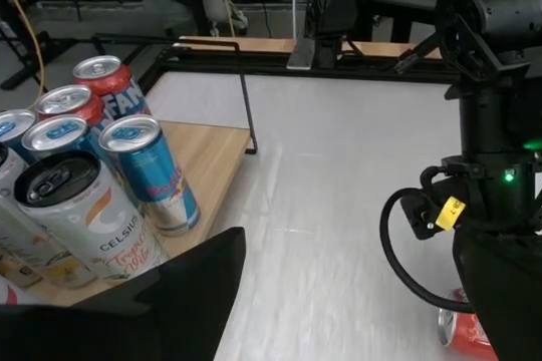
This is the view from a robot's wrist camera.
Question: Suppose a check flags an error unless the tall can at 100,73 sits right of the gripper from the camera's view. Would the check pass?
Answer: no

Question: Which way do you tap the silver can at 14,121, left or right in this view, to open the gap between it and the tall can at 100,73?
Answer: left

